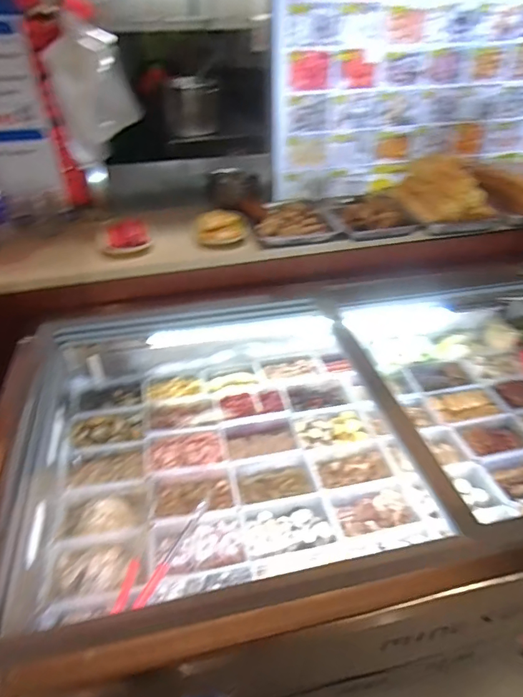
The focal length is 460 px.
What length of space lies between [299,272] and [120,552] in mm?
864

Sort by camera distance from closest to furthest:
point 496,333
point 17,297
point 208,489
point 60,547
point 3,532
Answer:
1. point 3,532
2. point 60,547
3. point 208,489
4. point 17,297
5. point 496,333

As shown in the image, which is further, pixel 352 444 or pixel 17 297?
pixel 17 297

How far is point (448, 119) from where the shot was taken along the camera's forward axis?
60.32 inches

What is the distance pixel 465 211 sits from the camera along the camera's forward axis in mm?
1303

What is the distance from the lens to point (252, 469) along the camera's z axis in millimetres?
1096

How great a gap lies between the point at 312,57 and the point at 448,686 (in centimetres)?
176.7

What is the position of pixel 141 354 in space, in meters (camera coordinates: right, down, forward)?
(-0.335, 0.017, 1.289)

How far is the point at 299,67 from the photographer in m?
1.32

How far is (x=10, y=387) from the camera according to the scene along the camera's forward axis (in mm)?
1028

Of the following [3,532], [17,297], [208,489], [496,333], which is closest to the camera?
[3,532]

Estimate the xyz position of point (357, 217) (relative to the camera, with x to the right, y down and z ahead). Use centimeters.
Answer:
(28.5, -38.9, 136.6)

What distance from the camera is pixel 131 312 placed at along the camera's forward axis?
4.183ft

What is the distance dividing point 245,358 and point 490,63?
1214mm

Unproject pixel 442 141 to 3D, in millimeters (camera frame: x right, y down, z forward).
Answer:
(608, -696, 1543)

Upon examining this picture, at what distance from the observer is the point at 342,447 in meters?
1.14

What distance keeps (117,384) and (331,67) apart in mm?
1114

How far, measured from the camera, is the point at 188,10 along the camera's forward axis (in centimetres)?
142.9

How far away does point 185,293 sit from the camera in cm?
131.2

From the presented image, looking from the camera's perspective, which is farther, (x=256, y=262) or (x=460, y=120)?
(x=460, y=120)

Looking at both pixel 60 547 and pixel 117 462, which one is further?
pixel 117 462

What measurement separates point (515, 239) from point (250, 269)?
32.39 inches

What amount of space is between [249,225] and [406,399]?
686mm
